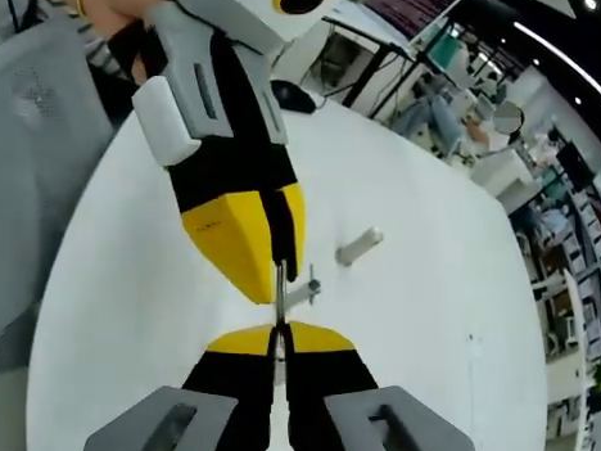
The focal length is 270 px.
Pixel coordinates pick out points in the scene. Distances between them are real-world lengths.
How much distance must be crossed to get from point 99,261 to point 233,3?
22.4cm

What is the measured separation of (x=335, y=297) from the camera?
298mm

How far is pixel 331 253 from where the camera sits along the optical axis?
1.072 ft

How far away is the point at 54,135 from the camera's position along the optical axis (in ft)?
0.563

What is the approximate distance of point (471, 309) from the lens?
0.426 meters

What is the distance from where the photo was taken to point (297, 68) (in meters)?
1.528

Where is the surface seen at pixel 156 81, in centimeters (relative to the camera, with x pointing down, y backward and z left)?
(-5.1, -7.7, 5.1)

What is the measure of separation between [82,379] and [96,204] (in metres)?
0.166

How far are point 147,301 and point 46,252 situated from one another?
0.128 m

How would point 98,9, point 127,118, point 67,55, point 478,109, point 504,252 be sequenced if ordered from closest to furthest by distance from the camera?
point 98,9
point 67,55
point 127,118
point 504,252
point 478,109

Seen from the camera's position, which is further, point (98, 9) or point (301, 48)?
point (301, 48)

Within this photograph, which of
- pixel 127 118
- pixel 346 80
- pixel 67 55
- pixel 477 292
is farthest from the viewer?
pixel 346 80

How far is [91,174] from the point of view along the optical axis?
23.4cm

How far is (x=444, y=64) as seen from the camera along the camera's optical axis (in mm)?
1363

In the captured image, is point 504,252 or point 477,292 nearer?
point 477,292

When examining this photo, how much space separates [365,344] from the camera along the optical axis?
28.4 cm

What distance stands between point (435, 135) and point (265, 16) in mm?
2373

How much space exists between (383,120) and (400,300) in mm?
2108

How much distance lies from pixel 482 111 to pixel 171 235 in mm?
3933

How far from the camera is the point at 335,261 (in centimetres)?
32.4

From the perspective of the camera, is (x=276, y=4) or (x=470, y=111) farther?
(x=470, y=111)

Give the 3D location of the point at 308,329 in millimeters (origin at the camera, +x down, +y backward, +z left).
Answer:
(43, -107, -4)

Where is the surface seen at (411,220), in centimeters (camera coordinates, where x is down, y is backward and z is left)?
(-0.6, -45.1, -19.6)
